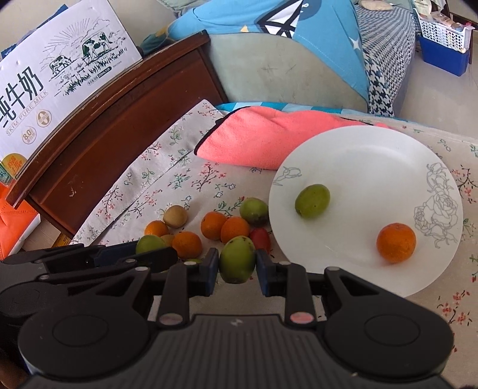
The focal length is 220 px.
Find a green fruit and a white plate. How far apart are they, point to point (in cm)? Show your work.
Green fruit: at (312, 200), depth ≈ 19.1 cm
White plate: at (381, 176), depth ≈ 20.1 cm
Gap across the image ≈ 9.0 cm
Depth gap = 20.1 − 19.1 = 1.0 cm
Total distance = √(gap across the image² + depth gap²) = √(9.0² + 1.0²) = 9.1 cm
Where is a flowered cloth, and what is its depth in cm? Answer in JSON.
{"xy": [166, 176], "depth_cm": 36.8}
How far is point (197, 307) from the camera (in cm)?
19.4
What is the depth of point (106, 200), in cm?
33.9
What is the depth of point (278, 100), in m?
0.411
